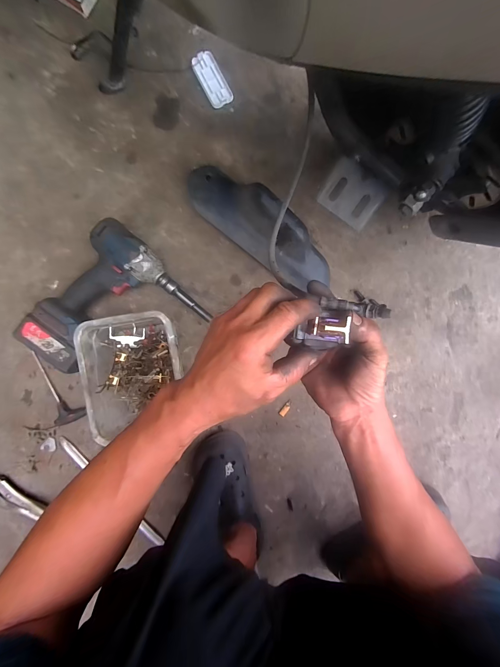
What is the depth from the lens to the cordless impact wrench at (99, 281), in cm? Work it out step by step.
Opposite edges: (153, 252), (56, 369)
Real span across the line of sight ≈ 26.4 cm
Span in pixels = √((153 - 56)² + (369 - 252)²) = 152 px
Focal length ≈ 280 px
Depth = focal length × real span / span in pixels = 280 × 26.4 / 152 = 48.6 cm
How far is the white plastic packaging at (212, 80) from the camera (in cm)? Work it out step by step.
Opposite edges: (198, 52), (226, 106)
Real span across the line of sight ≈ 10.9 cm
Span in pixels = √((226 - 198)² + (106 - 52)²) = 61 px
Depth = focal length × real span / span in pixels = 280 × 10.9 / 61 = 50.0 cm
